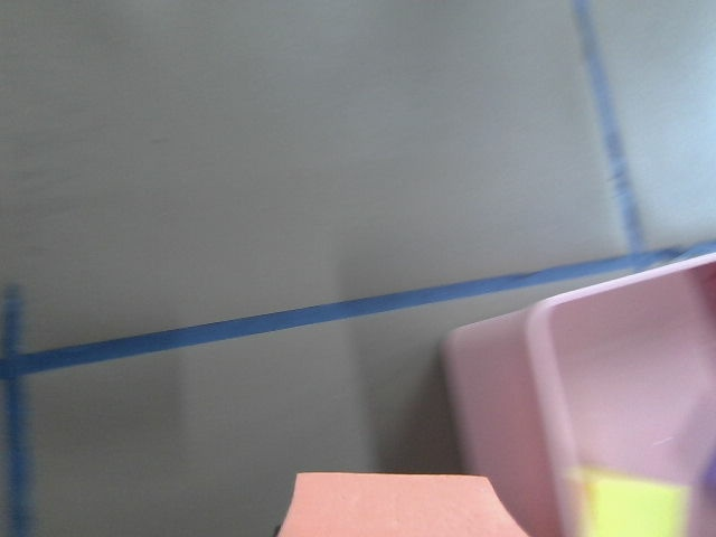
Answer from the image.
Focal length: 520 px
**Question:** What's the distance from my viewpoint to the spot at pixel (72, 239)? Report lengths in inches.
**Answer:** 10.4

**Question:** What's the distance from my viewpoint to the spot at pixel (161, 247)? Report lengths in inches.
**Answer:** 11.0

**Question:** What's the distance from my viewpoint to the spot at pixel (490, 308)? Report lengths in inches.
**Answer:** 13.2

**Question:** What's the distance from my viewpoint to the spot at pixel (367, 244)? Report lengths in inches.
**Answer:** 12.5

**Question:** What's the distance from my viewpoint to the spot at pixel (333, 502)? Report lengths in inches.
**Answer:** 5.5

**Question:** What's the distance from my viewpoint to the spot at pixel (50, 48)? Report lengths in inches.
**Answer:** 10.9

